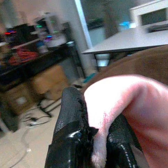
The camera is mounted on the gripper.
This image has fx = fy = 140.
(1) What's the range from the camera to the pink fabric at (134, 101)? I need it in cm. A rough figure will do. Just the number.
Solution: 8
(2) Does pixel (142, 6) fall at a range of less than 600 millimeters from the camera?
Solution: nope
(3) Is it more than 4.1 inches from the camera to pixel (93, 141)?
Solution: nope
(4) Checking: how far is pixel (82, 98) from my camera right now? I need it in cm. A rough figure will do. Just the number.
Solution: 7
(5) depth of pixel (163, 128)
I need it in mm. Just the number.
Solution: 89
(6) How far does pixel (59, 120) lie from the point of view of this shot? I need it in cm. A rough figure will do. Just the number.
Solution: 6
